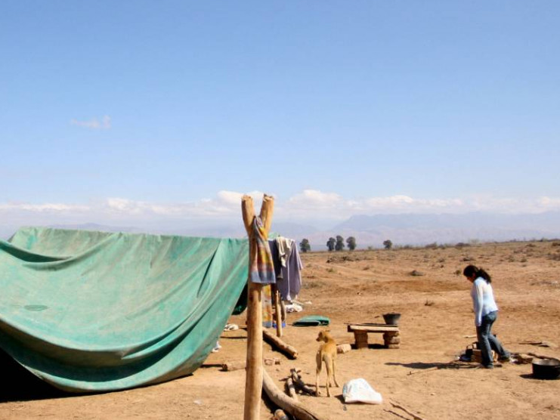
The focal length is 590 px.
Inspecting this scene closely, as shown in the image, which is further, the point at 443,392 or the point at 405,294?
the point at 405,294

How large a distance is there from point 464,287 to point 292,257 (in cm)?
1242

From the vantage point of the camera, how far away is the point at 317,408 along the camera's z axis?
7349mm

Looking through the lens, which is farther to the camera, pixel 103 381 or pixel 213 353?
pixel 213 353

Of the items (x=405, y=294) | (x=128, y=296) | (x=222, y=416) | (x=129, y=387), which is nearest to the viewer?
(x=222, y=416)

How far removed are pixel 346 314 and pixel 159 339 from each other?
28.5 ft

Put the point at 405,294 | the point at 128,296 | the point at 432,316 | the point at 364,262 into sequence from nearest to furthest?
the point at 128,296 < the point at 432,316 < the point at 405,294 < the point at 364,262

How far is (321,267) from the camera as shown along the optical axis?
99.1 feet

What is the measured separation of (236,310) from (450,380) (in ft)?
17.0

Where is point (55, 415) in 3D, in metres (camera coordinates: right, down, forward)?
(-2.75, 2.52, 7.18)

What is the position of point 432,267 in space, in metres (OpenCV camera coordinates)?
(7.94, 2.97, 32.18)

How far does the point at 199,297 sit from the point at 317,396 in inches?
106

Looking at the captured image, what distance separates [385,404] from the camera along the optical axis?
7.58 metres

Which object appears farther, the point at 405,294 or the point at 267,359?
the point at 405,294

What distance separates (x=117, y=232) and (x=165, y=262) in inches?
62.9

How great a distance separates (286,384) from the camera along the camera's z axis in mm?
8285

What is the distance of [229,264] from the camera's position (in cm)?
1040

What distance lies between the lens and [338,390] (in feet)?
27.2

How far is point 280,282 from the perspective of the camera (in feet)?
37.8

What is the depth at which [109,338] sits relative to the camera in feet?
27.5

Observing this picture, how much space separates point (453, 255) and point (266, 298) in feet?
102

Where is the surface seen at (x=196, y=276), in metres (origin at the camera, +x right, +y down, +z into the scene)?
(-1.43, 1.14, 10.10)

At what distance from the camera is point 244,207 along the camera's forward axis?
603cm
